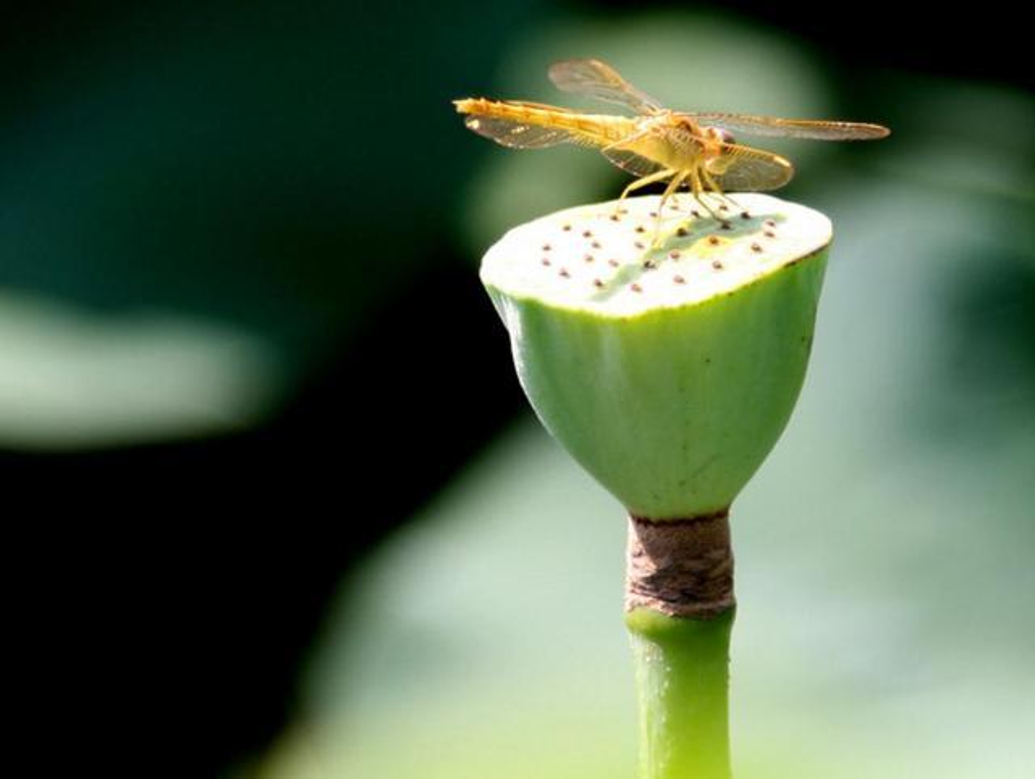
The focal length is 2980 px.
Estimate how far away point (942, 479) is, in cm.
55.8
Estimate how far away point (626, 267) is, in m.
0.386
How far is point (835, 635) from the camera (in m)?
0.535
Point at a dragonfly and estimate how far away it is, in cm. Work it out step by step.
Location: (654, 134)
Opposite edges: (453, 102), (887, 134)
Apparent size = sqrt((887 - 453)^2 + (134 - 102)^2) = 435 px
Physical size ≈ 6.6 cm
Distance from the camera = focal length * physical size / apparent size = 2980 * 6.6 / 435 = 45.2 cm
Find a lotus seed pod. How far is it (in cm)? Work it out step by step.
Location: (662, 340)
Opposite edges: (481, 272), (798, 388)
Apparent size = sqrt((798 - 481)^2 + (388 - 272)^2) = 338 px
Physical size ≈ 4.3 cm
Distance from the camera = focal length * physical size / apparent size = 2980 * 4.3 / 338 = 37.9 cm
